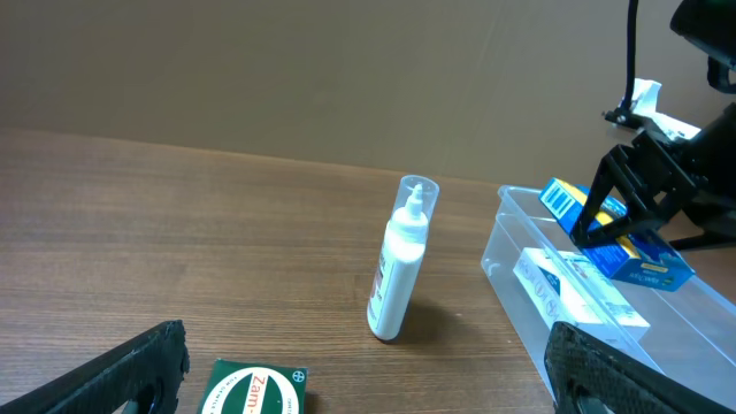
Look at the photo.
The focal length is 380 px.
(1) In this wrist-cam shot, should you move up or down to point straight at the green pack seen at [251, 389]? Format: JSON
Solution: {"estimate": "down"}
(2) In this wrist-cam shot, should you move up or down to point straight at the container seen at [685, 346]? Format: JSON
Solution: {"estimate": "down"}
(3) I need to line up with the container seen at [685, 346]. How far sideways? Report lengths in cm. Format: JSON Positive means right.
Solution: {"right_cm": 26.5}
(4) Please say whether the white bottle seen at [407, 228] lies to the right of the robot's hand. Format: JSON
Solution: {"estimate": true}
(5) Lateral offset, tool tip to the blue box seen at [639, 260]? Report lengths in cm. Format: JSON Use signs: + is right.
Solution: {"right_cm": 21.9}
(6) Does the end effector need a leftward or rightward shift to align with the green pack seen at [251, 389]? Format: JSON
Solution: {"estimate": "left"}
